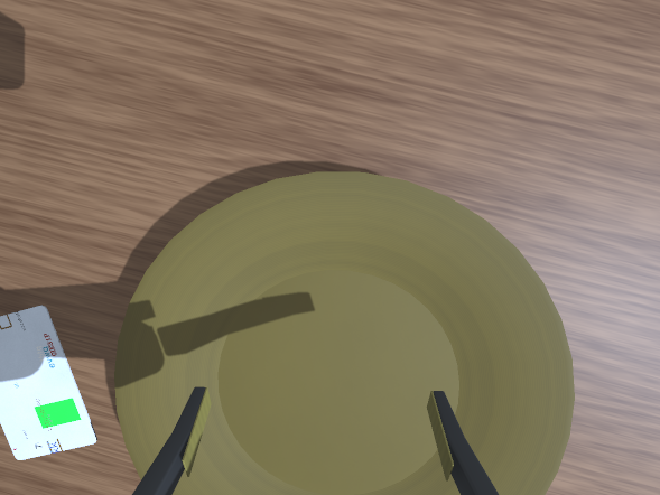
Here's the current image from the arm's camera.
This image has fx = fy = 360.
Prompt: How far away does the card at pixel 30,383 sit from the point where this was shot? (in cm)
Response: 20.4 cm

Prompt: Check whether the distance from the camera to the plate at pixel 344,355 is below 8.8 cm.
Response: No

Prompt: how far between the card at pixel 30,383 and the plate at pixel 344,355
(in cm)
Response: 18.1 cm

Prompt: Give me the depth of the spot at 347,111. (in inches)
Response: 7.0 in

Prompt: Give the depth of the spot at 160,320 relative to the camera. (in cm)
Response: 18.0 cm

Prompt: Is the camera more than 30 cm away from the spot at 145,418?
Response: No

